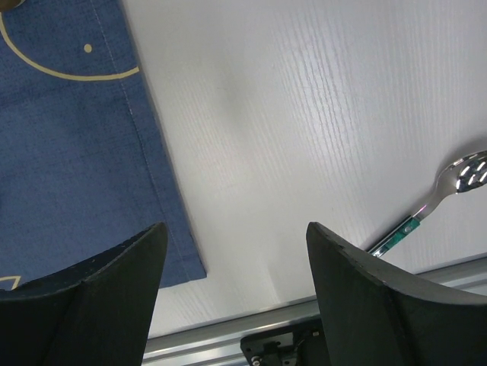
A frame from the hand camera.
To close the sideways distance to the spoon near x=464, y=175, should the arm shift left or right as seen by the wrist camera?

right

Say the blue cloth near x=87, y=179 is blown rightward. Does it drift toward the middle or the edge of the image?

the middle

A hand reaching in from which edge of the photo is more likely to knock the spoon near x=464, y=175, right or left?

right

